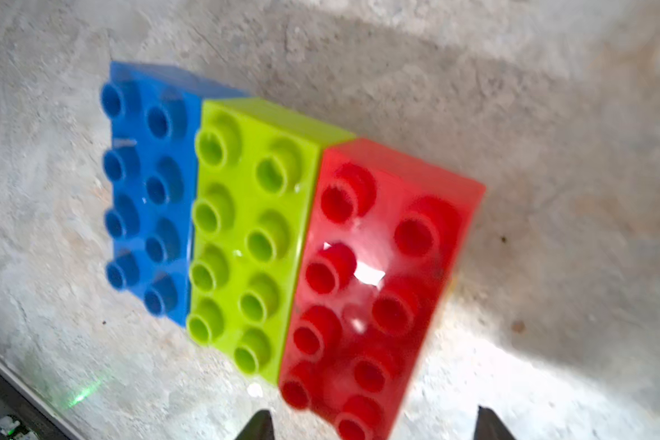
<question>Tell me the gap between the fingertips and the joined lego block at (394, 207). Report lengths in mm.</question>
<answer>The gap is 55 millimeters.</answer>
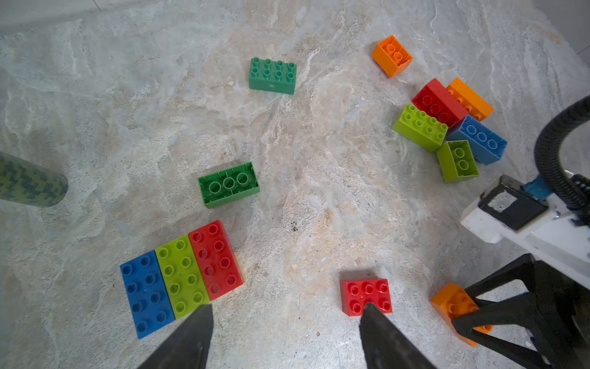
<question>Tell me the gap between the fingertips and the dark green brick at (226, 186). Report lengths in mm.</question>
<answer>The gap is 166 millimeters.</answer>
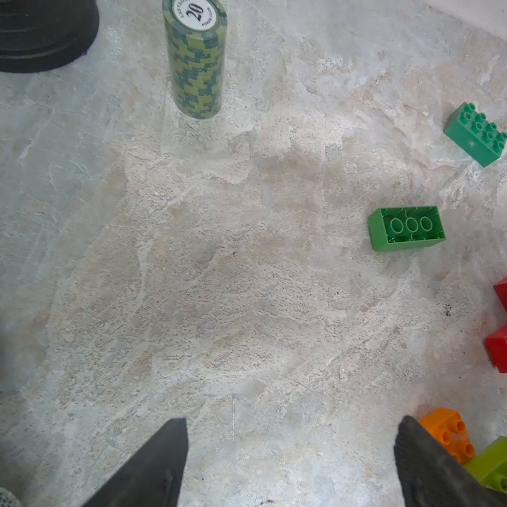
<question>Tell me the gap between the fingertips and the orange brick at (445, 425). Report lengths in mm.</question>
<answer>The gap is 178 millimeters.</answer>
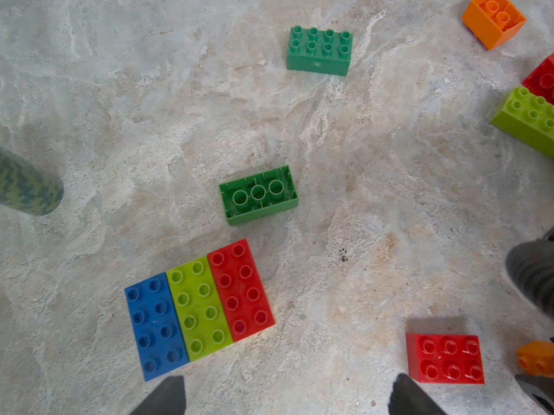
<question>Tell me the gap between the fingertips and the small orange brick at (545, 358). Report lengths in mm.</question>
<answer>The gap is 212 millimeters.</answer>
